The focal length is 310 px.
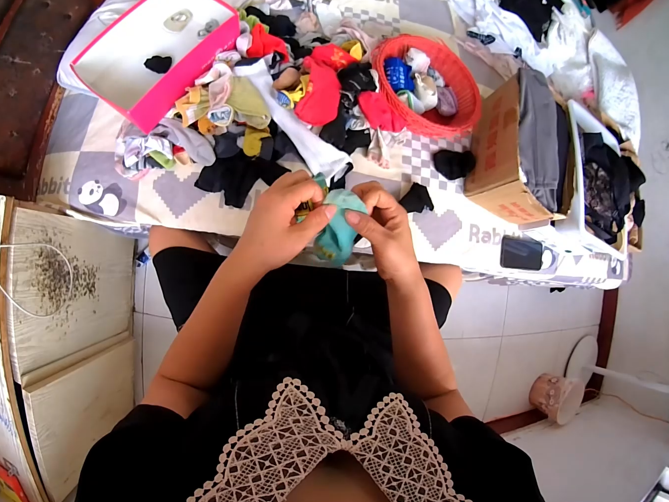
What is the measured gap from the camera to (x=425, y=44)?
2.048 feet

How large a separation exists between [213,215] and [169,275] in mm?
164

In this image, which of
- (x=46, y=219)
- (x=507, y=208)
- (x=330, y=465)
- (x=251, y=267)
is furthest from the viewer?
(x=507, y=208)

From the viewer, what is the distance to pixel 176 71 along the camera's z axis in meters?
0.431

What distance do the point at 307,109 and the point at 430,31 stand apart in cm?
57.0

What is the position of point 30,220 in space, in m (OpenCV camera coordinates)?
(-0.570, -0.052, 0.360)

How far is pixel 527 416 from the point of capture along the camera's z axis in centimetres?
125.5

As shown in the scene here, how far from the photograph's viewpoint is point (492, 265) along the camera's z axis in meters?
0.713

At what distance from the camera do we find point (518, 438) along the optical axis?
40.01 inches

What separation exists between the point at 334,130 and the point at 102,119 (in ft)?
1.828

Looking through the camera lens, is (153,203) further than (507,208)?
No

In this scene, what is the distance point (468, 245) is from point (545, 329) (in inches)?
41.76

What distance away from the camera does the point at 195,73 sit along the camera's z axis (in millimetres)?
484

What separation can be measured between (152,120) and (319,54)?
0.373m

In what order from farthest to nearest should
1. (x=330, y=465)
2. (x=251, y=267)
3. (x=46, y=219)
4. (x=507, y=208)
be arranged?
1. (x=507, y=208)
2. (x=46, y=219)
3. (x=251, y=267)
4. (x=330, y=465)

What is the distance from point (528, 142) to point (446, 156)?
21.8cm

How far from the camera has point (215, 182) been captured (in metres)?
0.564

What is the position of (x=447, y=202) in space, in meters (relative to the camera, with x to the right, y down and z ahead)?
(0.270, -0.112, 0.685)

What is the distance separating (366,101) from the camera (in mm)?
529

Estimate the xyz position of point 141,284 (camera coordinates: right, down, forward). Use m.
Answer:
(-0.692, 0.127, 0.944)

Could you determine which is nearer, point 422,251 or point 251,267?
point 251,267

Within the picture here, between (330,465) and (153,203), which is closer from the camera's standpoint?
(330,465)

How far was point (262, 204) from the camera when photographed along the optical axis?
1.044ft
